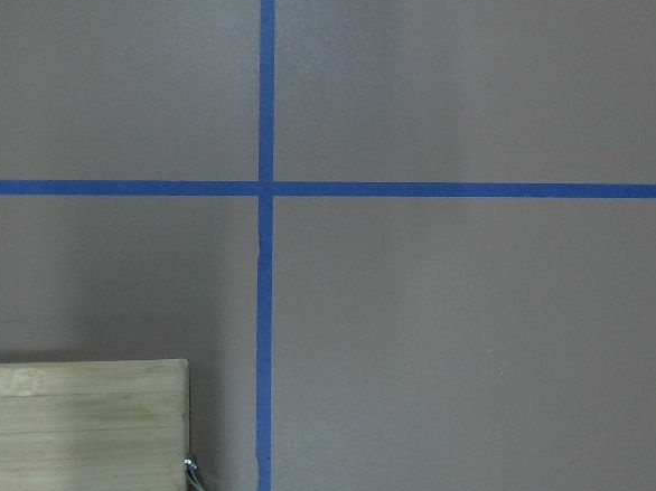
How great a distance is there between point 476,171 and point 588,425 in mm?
198

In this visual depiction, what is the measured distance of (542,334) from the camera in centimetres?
36.6

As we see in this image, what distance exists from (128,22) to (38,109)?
85mm

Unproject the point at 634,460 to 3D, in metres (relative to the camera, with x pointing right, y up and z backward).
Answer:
(0.219, -0.154, -0.365)

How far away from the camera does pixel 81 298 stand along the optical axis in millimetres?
351

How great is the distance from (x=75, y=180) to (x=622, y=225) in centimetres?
38.8

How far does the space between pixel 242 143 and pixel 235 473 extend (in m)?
0.226

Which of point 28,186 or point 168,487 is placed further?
point 28,186

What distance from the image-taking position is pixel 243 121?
36.3 centimetres

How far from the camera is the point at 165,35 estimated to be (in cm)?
36.4

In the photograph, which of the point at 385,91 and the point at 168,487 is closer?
the point at 168,487

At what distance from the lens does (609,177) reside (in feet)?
1.230

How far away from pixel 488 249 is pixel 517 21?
0.554 ft

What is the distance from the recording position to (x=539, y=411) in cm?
36.3

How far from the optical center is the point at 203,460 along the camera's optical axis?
34.9 cm

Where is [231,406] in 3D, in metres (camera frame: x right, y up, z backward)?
(-0.066, -0.110, -0.352)

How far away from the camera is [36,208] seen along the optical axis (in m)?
0.353

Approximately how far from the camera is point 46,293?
13.78 inches

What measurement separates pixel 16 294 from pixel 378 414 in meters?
0.259

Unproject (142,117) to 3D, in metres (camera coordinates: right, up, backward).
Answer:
(-0.128, 0.088, -0.360)
